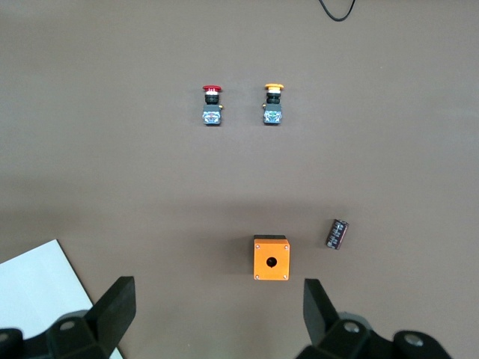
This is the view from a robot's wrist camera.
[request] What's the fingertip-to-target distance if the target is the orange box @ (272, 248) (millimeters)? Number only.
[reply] 446
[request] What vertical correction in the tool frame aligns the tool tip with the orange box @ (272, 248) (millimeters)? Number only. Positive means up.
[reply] -130
